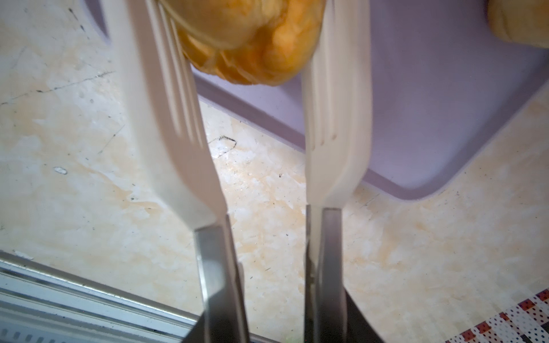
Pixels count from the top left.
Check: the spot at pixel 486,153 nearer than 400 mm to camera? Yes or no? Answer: Yes.
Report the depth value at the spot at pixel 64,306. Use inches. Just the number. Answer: 8.1
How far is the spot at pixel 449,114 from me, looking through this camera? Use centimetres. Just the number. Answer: 14.5
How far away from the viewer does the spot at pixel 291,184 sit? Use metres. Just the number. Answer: 0.164
